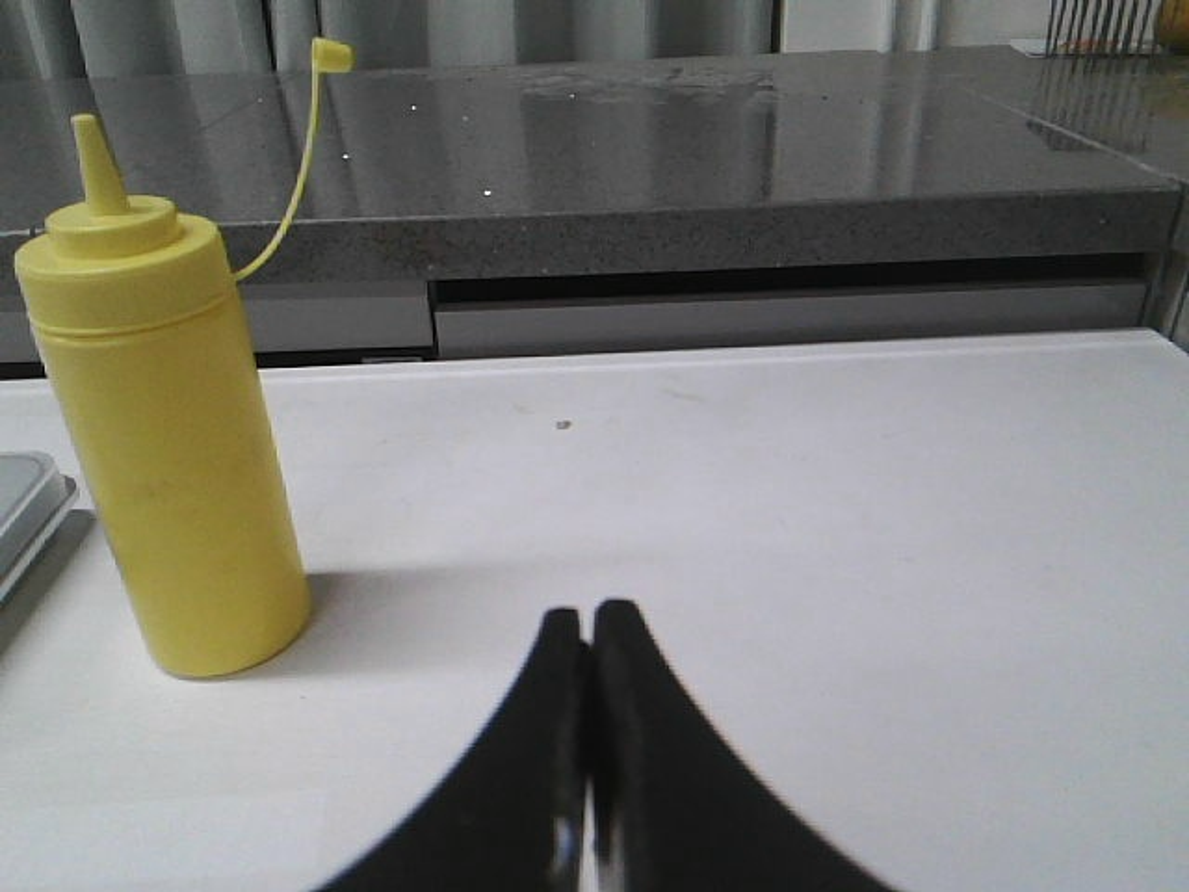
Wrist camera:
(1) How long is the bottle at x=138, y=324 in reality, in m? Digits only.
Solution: 0.201
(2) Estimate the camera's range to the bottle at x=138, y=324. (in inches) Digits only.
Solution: 11.0
